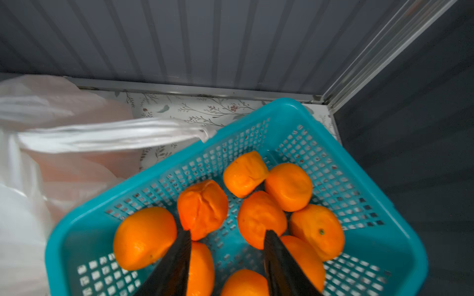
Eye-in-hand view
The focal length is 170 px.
From the fingertips, the distance to the teal basket located at (x=338, y=174) comes to 0.218 m.
